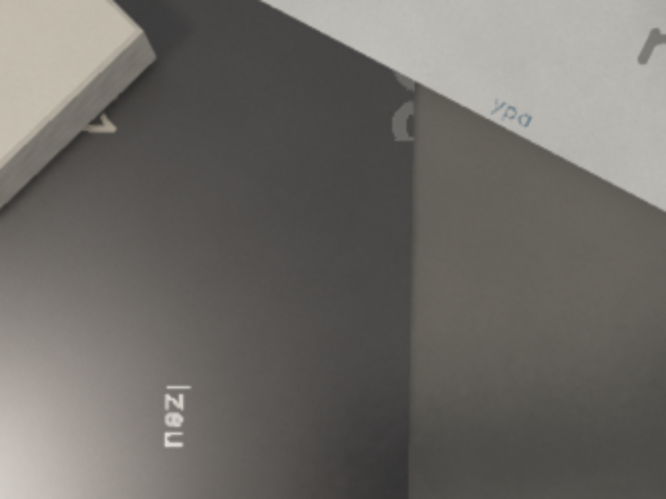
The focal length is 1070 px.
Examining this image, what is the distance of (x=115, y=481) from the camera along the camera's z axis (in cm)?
25.4

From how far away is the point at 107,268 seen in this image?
0.256 meters

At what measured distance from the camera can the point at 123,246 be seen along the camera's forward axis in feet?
0.843

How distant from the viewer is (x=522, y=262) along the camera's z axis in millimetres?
264

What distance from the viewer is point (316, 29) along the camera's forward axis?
0.859 feet

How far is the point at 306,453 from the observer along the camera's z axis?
25.7 cm

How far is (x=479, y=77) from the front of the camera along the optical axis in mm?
263

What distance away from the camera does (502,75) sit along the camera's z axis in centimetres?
26.4

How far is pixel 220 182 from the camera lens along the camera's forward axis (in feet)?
0.850
